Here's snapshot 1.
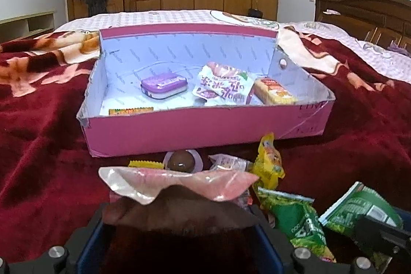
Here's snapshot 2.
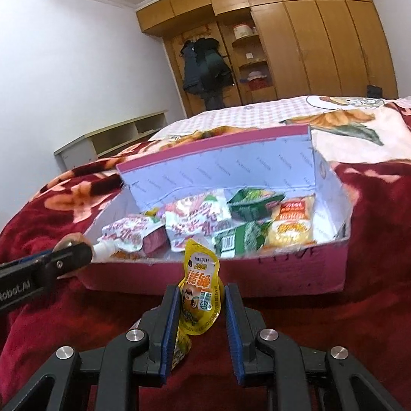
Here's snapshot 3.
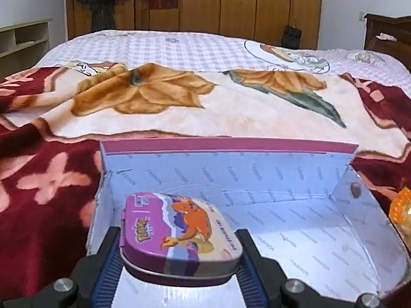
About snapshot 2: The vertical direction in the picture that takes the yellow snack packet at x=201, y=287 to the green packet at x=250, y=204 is up.
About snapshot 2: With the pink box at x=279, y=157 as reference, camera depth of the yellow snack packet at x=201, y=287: closer.
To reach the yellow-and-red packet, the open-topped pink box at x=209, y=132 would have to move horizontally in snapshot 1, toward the right.
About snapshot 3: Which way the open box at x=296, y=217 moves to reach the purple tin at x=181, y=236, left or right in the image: left.
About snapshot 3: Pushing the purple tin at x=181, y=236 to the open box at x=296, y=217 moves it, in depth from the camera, farther
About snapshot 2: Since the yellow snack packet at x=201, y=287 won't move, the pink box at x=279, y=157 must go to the left in the image to meet it.
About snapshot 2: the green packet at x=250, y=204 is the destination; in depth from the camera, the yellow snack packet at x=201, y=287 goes farther
